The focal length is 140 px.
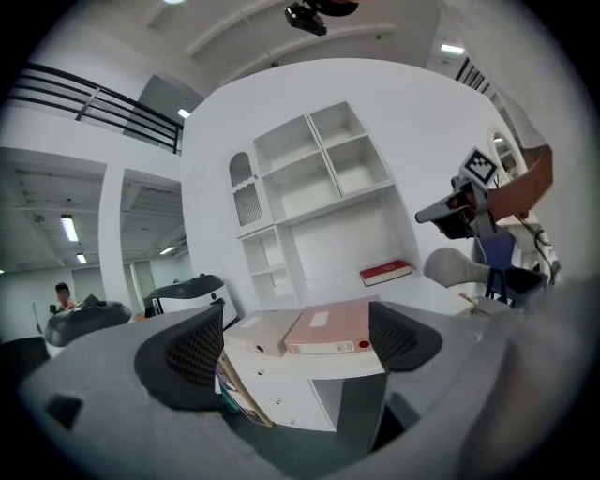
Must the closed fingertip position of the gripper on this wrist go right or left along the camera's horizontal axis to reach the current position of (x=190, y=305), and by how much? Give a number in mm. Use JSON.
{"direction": "left", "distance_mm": 711}

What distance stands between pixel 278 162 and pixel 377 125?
2.771 feet

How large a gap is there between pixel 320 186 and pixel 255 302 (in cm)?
108.5

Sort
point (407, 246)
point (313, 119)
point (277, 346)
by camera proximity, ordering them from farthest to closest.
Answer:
point (313, 119), point (407, 246), point (277, 346)

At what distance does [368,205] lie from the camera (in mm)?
890

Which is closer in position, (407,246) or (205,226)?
(407,246)

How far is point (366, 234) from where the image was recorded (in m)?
0.899

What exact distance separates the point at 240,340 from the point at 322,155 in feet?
3.218

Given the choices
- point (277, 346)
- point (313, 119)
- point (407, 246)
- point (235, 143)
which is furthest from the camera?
point (235, 143)

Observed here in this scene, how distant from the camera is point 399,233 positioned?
0.760 metres

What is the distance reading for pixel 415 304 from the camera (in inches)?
15.84

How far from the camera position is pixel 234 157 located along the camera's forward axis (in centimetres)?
89.4

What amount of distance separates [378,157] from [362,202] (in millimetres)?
316

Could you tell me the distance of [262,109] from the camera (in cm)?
111.9

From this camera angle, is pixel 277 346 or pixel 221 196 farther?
pixel 221 196

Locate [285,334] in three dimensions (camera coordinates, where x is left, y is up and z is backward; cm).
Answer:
(5.0, -33.3, -43.5)

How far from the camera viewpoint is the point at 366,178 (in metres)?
0.879

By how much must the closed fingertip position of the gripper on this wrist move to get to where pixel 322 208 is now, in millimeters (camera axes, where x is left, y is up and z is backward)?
(-121, 221, -662)

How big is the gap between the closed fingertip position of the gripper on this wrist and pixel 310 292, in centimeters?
91.6

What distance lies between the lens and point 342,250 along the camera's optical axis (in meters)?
0.947

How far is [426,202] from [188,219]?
2286mm

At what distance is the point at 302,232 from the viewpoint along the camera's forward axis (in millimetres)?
1033

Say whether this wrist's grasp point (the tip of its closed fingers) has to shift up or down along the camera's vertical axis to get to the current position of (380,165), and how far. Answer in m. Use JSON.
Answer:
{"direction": "up", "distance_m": 0.464}

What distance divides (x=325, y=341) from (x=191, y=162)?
2.246 metres

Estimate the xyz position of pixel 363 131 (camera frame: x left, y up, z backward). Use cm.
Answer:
(-38.1, 64.2, -68.7)

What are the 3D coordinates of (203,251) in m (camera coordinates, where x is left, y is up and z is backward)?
(1.016, -0.140, -1.331)

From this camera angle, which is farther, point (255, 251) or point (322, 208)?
point (255, 251)
